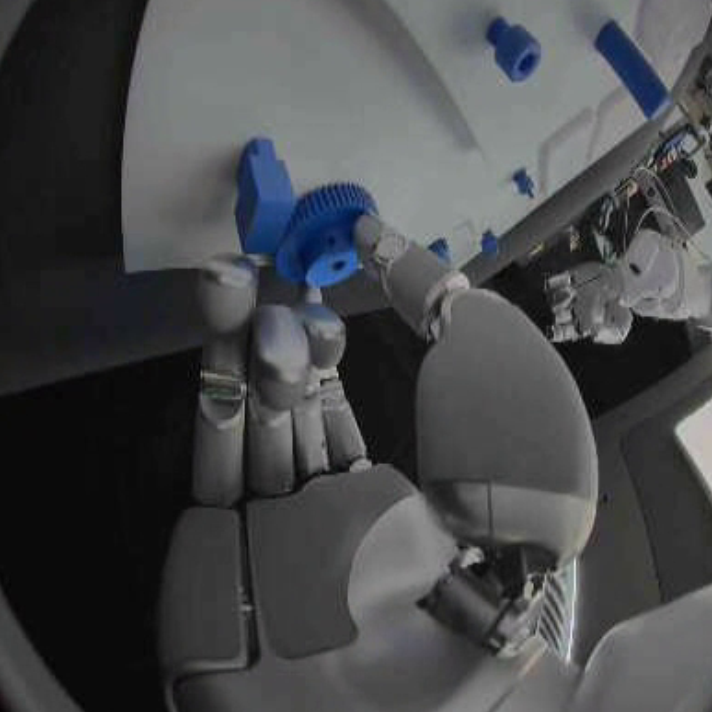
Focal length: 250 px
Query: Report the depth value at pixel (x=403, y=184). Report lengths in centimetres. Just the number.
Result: 12.6
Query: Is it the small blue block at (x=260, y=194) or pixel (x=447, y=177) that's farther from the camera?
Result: pixel (x=447, y=177)
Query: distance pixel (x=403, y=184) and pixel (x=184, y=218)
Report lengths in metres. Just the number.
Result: 0.112
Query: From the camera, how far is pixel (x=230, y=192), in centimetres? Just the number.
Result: 8.1
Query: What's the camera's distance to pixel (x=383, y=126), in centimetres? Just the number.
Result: 8.4
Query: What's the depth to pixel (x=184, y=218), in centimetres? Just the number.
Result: 8.0
